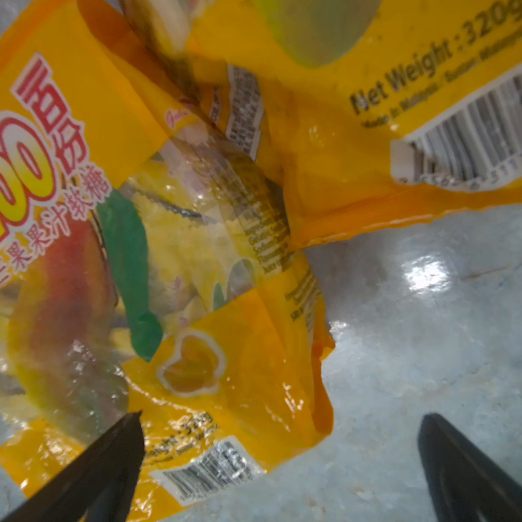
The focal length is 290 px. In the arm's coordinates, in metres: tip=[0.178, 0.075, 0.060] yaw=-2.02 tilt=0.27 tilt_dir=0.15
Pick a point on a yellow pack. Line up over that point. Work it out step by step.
Yellow pack: pixel (87, 234)
Spot straight below the gripper: (288, 430)
Offset right in the image ≈ -0.070 m
Offset up in the image ≈ 0.056 m
Image right, in the arm's axes = (cos(yaw), sin(yaw)) = (cos(-2.02), sin(-2.02)) = (-0.434, -0.901)
Image up, in the arm's axes = (-sin(yaw), cos(yaw)) = (0.901, -0.434)
Move = offset right × image right + offset up × image up = -0.070 × (-0.434, -0.901) + 0.056 × (0.901, -0.434) = (0.081, 0.039) m
Target = tip + move = (0.178, 0.075) + (0.081, 0.039) = (0.259, 0.114) m
Distance to move = √(0.081² + 0.039²) = 0.090 m
Lined up before moving (within 0.02 m)? 0.090 ≥ 0.02, so no
